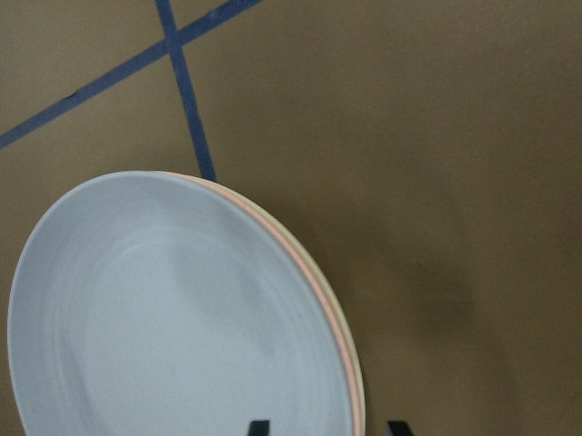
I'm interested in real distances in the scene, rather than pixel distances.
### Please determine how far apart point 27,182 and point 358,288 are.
26.4 centimetres.

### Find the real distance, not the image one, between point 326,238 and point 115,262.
13.7 centimetres.

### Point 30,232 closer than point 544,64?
No.

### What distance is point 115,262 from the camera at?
26.3 centimetres.

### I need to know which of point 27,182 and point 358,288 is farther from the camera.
Point 27,182.

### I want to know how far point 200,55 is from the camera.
24.8 centimetres.

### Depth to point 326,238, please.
22.1 centimetres.

